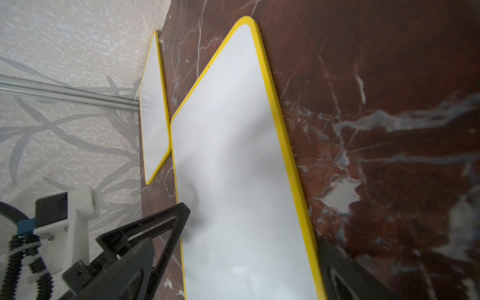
### Which way to the whiteboard at x=154, y=108 from the tool tip, left or right? Reply in plain English.
Relative to the end effector, the whiteboard at x=154, y=108 falls on the left.

### How much distance separates the camera from the whiteboard at x=154, y=108? Reply in plain English.
The distance from the camera to the whiteboard at x=154, y=108 is 387 mm.

